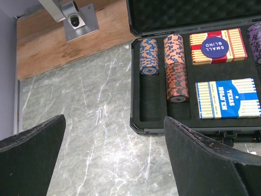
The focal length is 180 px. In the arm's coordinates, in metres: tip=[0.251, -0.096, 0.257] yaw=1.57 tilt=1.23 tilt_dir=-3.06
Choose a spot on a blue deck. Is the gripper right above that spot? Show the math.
Blue deck: at (229, 98)
Spot straight below the gripper: (145, 144)
Gap right in the image: about 0.151 m
Gap up in the image: about 0.065 m
Image right, in the arm's axes = (cos(yaw), sin(yaw)) = (cos(1.57), sin(1.57)) = (0.001, 1.000)
Image up, in the arm's axes = (-sin(yaw), cos(yaw)) = (-1.000, 0.001)
Move = gap right * image right + gap up * image up = 0.151 * (0.001, 1.000) + 0.065 * (-1.000, 0.001) = (-0.065, 0.151) m
Target = tip + move = (0.251, -0.096) + (-0.065, 0.151) = (0.186, 0.055) m
Length of the move = sqrt((-0.065)^2 + 0.151^2) = 0.164 m
Lined up (within 0.02 m)? 0.164 >= 0.02, so no
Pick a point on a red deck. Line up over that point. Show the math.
Red deck: at (234, 44)
Spot straight below the gripper: (145, 144)
Gap right in the image: about 0.179 m
Gap up in the image: about 0.169 m
Image right, in the arm's axes = (cos(yaw), sin(yaw)) = (cos(1.57), sin(1.57)) = (0.001, 1.000)
Image up, in the arm's axes = (-sin(yaw), cos(yaw)) = (-1.000, 0.001)
Move = gap right * image right + gap up * image up = 0.179 * (0.001, 1.000) + 0.169 * (-1.000, 0.001) = (-0.169, 0.179) m
Target = tip + move = (0.251, -0.096) + (-0.169, 0.179) = (0.082, 0.083) m
Length of the move = sqrt((-0.169)^2 + 0.179^2) = 0.246 m
Already lined up (within 0.02 m)? 0.246 >= 0.02, so no
